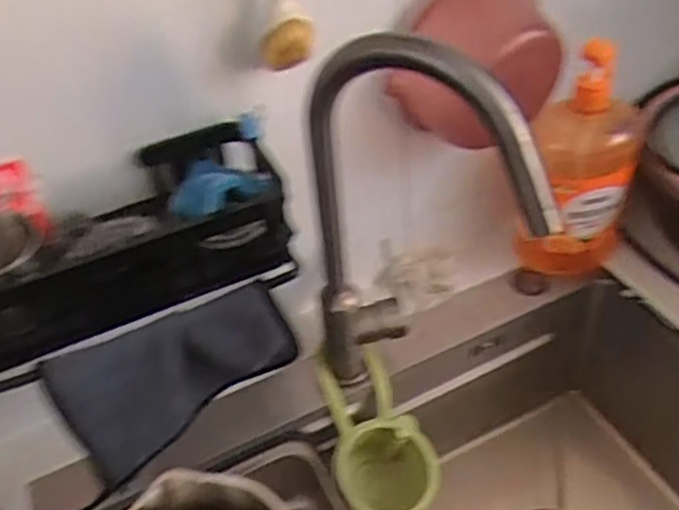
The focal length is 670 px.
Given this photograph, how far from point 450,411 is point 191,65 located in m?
0.502

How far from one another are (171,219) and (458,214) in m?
0.440

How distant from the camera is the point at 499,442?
0.869 m

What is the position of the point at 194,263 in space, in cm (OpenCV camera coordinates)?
(-11.2, 0.7, 52.2)

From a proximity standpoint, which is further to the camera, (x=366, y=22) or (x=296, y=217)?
(x=296, y=217)

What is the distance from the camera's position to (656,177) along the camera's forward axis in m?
0.743

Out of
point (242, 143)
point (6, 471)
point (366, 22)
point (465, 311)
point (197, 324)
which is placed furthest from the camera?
point (465, 311)

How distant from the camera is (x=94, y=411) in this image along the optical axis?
47.6 cm

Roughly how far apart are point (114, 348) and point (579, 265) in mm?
550

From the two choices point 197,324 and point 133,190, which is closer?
point 197,324

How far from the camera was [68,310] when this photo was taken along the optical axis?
504mm

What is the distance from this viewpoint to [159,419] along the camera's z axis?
1.677ft

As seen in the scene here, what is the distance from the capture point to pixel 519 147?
419 millimetres

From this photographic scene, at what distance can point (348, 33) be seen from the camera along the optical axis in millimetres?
456

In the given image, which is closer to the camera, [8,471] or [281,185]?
[281,185]

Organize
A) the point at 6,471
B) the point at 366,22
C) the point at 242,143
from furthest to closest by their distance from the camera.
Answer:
the point at 6,471, the point at 242,143, the point at 366,22

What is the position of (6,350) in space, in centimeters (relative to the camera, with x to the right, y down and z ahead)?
(-24.0, 6.9, 48.5)

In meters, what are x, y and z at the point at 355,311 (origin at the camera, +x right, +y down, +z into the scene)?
(0.015, 0.055, 0.652)

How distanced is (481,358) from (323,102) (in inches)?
16.17

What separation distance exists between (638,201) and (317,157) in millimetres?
404

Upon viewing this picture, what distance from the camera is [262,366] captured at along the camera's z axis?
539 millimetres

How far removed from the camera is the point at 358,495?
2.488ft

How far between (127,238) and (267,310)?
0.114 m
